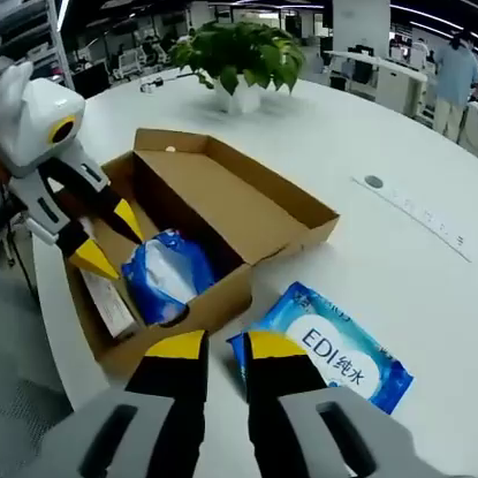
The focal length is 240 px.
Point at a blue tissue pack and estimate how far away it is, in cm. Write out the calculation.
Pixel: (168, 271)
Edges: (130, 294), (206, 256)
Apparent span = √((206 - 130)² + (294 - 256)²) = 85 px
Actual span ≈ 9.1 cm
Depth = focal length × actual span / apparent span = 240 × 9.1 / 85 = 25.7 cm
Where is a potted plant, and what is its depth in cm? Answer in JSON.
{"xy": [237, 58], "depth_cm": 51.1}
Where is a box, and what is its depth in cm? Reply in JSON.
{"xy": [183, 181], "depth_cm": 31.7}
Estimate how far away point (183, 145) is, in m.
0.434
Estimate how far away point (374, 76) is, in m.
3.145
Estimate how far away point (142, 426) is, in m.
0.041
